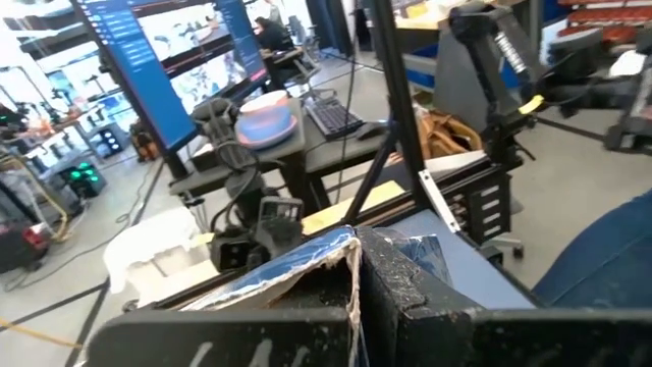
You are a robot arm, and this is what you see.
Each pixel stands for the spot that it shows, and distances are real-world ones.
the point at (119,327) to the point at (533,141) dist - 114.7 in
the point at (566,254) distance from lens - 25.5 in
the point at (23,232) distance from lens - 121.7 in
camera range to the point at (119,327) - 1.4 in
